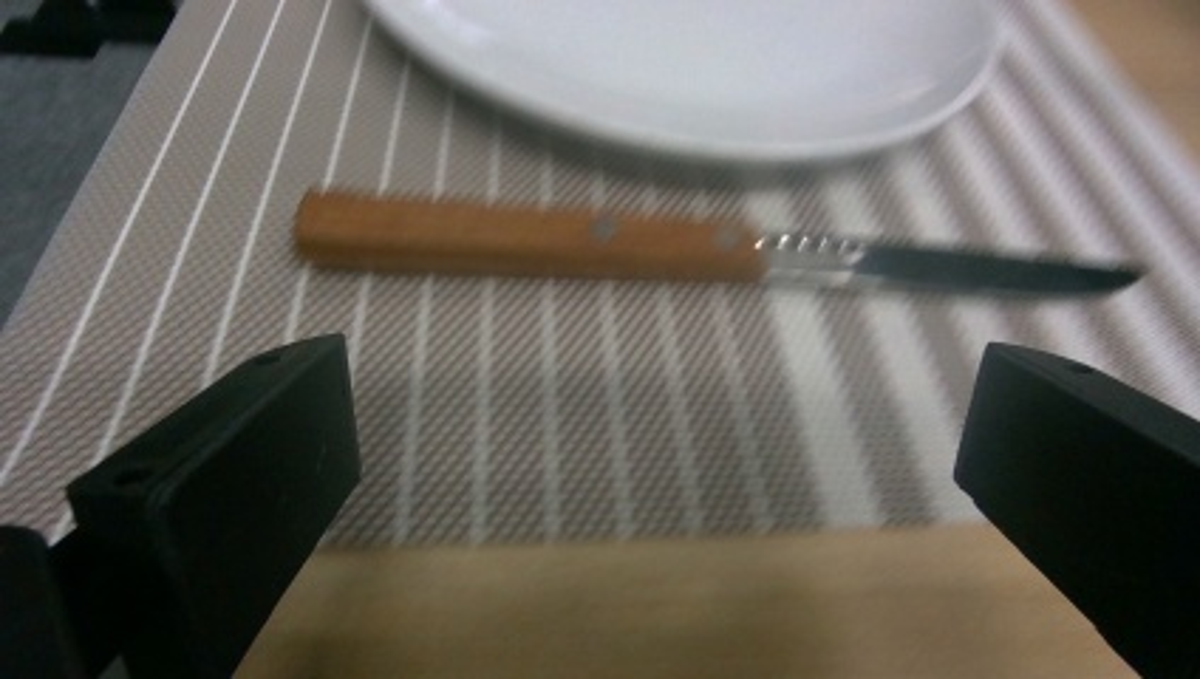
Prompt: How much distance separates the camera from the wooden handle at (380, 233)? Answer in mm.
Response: Approximately 123 mm

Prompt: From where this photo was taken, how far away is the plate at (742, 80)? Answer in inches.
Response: Approximately 7.2 in

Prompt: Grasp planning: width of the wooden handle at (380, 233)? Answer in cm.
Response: Approximately 1.4 cm

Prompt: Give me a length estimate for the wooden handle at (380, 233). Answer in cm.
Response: Approximately 9.6 cm

